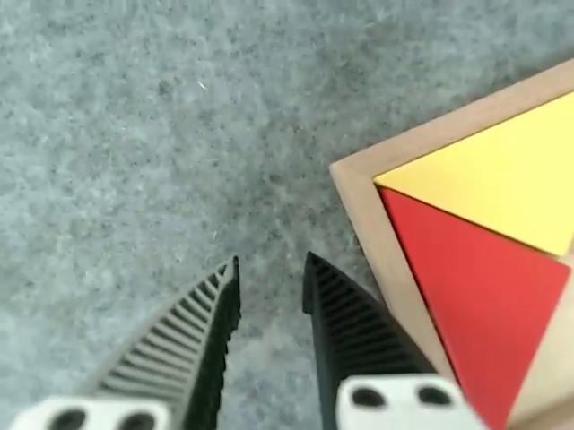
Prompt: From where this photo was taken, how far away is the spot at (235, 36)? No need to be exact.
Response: 0.13 metres

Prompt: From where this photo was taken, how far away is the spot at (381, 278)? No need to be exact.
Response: 0.13 metres

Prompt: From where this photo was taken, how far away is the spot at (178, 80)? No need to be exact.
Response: 0.13 metres

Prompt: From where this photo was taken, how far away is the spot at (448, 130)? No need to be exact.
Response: 0.13 metres

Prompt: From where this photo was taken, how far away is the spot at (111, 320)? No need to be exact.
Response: 0.13 metres

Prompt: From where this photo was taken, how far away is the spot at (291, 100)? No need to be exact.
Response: 0.13 metres

